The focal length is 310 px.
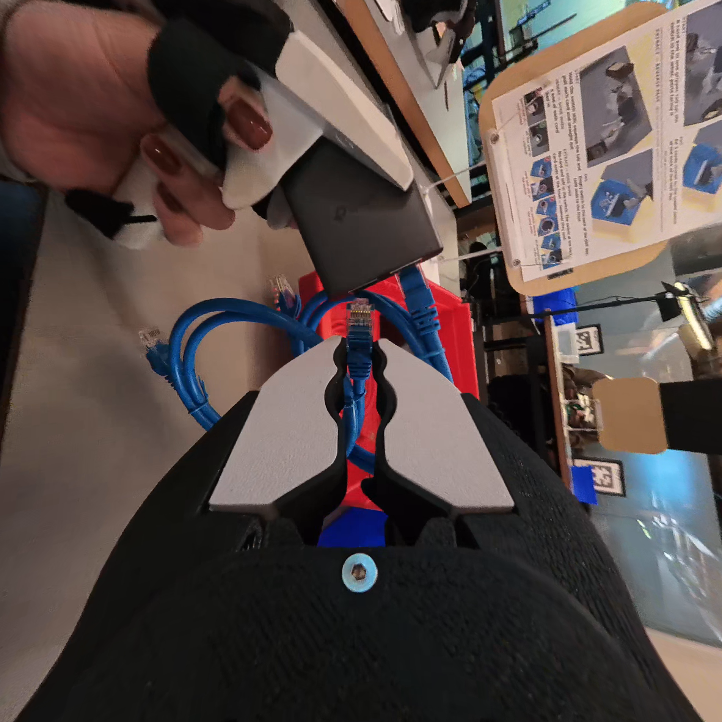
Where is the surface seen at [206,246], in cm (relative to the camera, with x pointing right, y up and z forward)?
(-12.3, 9.2, 24.4)

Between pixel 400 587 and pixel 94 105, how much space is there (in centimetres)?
18.8

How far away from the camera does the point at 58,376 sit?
167 millimetres

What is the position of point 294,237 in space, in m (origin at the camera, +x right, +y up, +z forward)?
(-0.071, 0.132, 0.325)

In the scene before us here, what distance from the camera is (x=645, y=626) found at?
2.843m

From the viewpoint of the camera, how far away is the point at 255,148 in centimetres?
11.3

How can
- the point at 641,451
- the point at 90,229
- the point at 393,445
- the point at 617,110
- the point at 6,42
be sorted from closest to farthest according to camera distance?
the point at 393,445, the point at 6,42, the point at 90,229, the point at 617,110, the point at 641,451

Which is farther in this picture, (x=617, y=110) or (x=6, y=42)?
(x=617, y=110)

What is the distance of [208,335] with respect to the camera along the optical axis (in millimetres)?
239

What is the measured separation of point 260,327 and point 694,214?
664 mm

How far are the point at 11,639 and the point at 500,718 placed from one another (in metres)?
0.229

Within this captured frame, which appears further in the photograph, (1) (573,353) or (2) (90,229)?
(1) (573,353)

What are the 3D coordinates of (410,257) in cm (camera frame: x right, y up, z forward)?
(2.0, 4.2, 12.3)

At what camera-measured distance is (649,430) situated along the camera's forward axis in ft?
4.396

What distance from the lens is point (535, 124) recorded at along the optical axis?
45.0 cm

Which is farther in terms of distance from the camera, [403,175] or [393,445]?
[403,175]

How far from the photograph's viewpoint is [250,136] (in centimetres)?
11.0

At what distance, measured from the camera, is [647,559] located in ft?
9.519

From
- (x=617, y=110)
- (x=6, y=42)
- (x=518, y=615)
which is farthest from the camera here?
(x=617, y=110)

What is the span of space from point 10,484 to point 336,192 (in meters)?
0.208

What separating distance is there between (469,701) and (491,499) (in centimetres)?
3.3

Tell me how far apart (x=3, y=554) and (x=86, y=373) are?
9.1cm

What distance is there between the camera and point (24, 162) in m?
0.130
